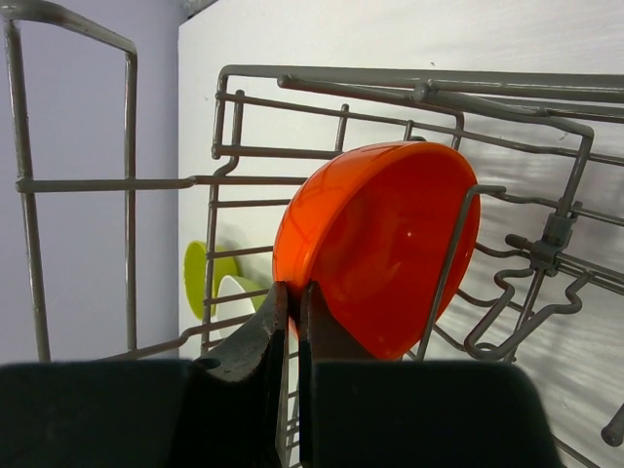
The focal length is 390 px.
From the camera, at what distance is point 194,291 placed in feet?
1.932

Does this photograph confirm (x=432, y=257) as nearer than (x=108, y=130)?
Yes

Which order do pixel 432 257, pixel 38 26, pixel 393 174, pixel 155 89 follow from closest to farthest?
pixel 393 174 < pixel 432 257 < pixel 38 26 < pixel 155 89

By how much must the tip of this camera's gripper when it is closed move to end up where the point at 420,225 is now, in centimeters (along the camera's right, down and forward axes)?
(6.0, -2.5, 5.0)

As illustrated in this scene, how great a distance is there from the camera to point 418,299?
20.4 cm

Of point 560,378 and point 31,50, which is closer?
point 560,378

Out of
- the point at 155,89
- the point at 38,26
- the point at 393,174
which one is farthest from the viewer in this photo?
the point at 155,89

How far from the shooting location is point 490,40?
0.778ft

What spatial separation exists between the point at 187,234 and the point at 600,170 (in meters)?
0.619

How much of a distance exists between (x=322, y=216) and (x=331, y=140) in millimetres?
240

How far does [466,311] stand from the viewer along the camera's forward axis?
0.867 ft

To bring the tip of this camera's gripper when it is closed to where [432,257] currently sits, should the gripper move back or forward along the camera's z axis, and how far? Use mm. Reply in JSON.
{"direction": "forward", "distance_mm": 53}

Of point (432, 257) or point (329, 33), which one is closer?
point (432, 257)

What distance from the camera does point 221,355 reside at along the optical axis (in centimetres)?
7.8

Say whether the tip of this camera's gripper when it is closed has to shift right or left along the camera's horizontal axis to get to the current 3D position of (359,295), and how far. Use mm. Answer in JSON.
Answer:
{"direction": "right", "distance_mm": 29}

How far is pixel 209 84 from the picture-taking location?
1.789 feet

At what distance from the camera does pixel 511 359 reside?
8.92 inches

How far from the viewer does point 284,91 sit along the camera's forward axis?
1.352 ft

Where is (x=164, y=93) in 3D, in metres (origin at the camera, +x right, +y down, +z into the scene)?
(-0.276, -0.265, 0.706)

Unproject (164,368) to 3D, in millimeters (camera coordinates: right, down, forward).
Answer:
(-13, 12, 34)

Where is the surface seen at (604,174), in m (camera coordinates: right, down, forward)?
(0.150, -0.032, 0.197)

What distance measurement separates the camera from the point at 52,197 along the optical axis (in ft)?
2.098

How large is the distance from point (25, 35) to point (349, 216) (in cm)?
65.9

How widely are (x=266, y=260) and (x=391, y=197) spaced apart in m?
0.293

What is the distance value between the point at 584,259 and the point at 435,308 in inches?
3.50

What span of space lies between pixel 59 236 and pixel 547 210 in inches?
28.43

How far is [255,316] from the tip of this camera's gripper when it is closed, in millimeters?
47
